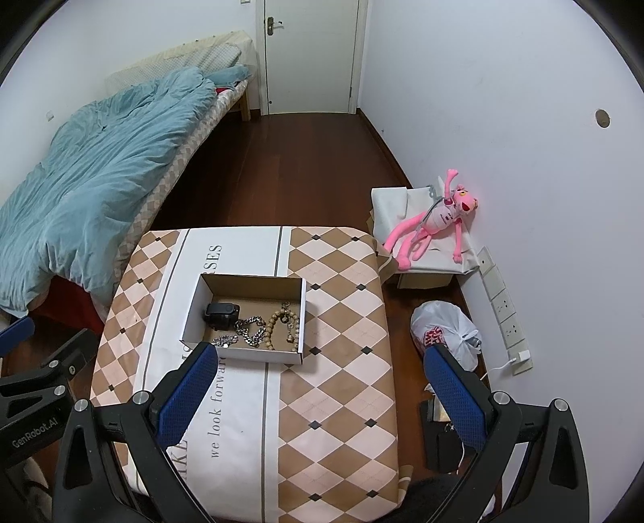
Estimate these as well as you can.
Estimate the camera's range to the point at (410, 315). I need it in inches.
Approx. 35.6 in.
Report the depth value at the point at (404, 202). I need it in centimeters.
Approx. 97.5 cm.
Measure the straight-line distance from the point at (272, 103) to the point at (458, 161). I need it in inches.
Approx. 76.6 in.
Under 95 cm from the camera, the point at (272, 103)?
No.
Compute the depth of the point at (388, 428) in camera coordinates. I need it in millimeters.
Approx. 316 mm.
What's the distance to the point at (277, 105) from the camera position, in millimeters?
Approx. 1983 mm.
